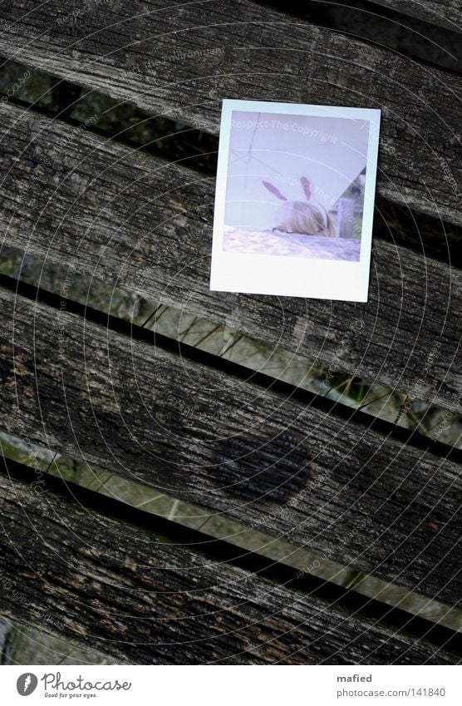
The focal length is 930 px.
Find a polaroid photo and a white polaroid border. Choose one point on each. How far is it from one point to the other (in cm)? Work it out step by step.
Polaroid photo: at (295, 199), depth ~ 51.5 cm
White polaroid border: at (285, 265), depth ~ 51.7 cm
Difference across the image ~ 3.7 cm
Depth difference = 51.7 - 51.5 = 0.2 cm
Straight-line distance = sqrt(difference across the image**2 + depth difference**2) = sqrt(3.7**2 + 0.2**2) = 3.7 cm
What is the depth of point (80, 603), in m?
0.518
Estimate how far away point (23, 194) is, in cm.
52.6
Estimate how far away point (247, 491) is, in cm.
51.8
